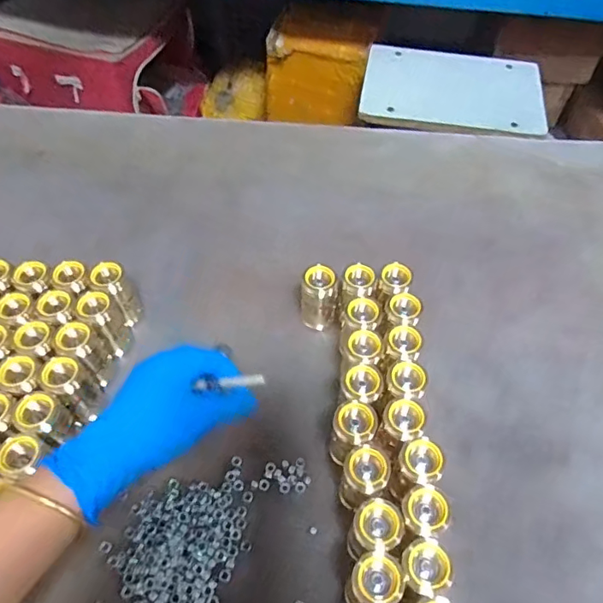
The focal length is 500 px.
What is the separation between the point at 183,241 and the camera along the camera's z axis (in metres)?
0.54

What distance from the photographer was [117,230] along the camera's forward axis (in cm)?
54.1

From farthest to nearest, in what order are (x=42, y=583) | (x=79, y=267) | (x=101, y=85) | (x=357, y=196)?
(x=101, y=85) → (x=357, y=196) → (x=79, y=267) → (x=42, y=583)

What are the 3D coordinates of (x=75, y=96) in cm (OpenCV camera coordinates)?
(-56.1, -51.0, 128.7)

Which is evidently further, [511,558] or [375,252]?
[375,252]

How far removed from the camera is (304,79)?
1.24 meters

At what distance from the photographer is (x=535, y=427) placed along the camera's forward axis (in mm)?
416

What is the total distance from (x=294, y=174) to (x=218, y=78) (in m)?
1.09

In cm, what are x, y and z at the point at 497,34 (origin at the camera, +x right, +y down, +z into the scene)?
(50.8, -69.0, 131.5)

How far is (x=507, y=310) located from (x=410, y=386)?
16.0 cm

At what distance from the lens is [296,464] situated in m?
0.39

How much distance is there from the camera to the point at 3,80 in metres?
1.34

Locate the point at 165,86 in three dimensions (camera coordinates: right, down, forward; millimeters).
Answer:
(-411, -650, 1561)

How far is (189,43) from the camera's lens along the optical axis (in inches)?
59.31

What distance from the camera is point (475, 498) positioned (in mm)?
385

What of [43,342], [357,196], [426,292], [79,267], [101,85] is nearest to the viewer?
[43,342]

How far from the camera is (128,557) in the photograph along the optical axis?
13.95 inches

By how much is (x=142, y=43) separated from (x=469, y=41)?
864 mm

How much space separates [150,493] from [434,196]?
417mm

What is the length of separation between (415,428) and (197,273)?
27.0 cm

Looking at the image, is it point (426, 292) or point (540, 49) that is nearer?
point (426, 292)

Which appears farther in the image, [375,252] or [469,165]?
[469,165]

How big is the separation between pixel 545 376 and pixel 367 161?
0.31m
